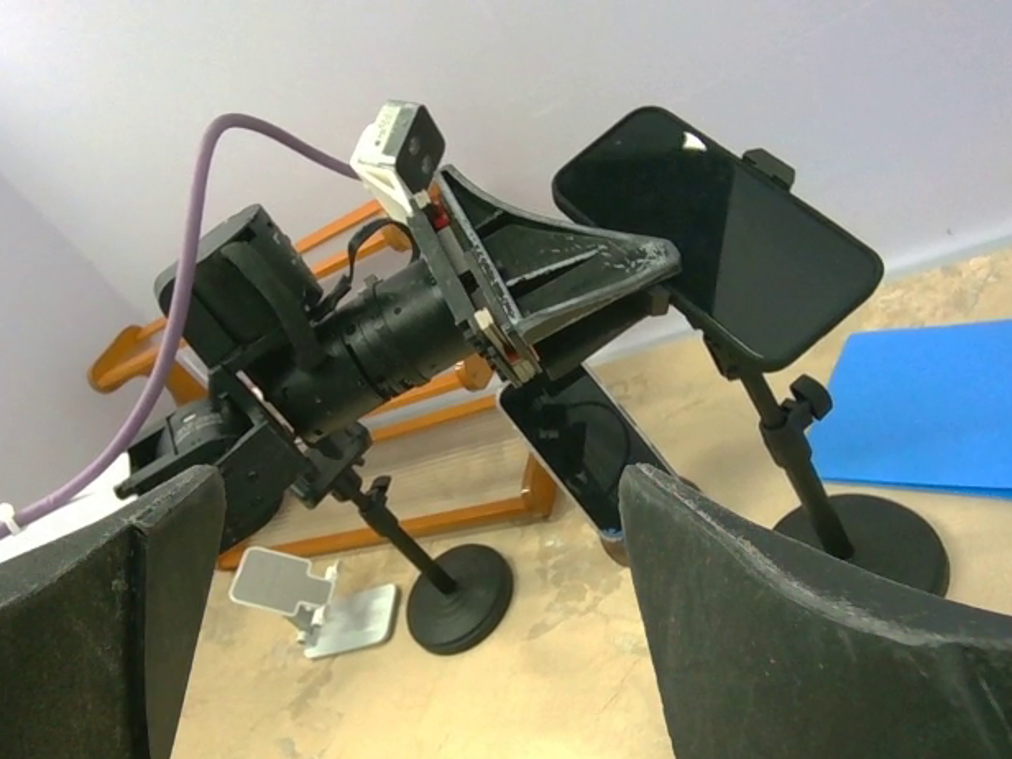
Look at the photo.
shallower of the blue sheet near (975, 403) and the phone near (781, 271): phone
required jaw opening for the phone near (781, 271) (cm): 7.0
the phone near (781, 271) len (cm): 14.7
